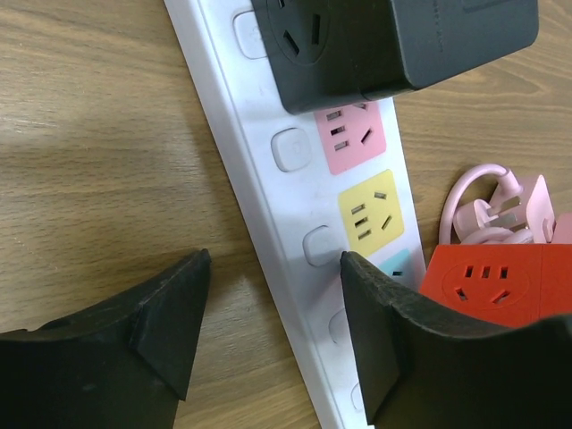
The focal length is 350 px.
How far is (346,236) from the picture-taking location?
0.152 m

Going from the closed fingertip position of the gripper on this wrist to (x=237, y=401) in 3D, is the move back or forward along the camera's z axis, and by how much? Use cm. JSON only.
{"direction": "forward", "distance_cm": 2.2}

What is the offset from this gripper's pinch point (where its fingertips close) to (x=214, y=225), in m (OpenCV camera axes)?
(-0.027, -0.014, 0.003)

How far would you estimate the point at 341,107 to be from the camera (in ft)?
0.466

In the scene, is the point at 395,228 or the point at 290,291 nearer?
the point at 290,291

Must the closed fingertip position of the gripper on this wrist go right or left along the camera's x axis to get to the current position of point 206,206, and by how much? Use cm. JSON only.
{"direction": "left", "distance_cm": 2.9}

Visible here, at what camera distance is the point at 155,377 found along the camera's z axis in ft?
0.305

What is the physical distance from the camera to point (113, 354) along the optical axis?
0.071 meters

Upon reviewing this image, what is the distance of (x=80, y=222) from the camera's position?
127 millimetres

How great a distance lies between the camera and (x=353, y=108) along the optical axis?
0.476 ft

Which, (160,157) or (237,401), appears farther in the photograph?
(237,401)

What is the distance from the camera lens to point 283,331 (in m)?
0.179

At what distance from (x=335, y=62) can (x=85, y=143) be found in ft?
0.301

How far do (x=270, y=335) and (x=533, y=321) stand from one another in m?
0.112

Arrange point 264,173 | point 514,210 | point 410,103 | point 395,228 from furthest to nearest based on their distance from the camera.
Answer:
point 514,210 → point 410,103 → point 395,228 → point 264,173

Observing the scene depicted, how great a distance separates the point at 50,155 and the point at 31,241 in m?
0.030

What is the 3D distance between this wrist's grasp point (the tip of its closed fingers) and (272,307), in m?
0.036

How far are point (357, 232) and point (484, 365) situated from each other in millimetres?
108

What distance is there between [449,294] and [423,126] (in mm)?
116

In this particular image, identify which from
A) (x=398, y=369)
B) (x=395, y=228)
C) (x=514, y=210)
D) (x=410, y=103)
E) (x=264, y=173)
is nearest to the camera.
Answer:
(x=398, y=369)

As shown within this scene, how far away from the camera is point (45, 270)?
0.123 metres

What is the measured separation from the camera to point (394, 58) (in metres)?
0.079

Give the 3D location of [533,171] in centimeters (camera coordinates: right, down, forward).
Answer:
(20.3, -4.0, 28.7)

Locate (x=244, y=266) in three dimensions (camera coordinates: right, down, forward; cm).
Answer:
(-2.1, 2.2, 16.3)

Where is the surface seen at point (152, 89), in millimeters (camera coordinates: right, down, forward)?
(-52, -50, 133)

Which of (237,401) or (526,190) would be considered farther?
(526,190)
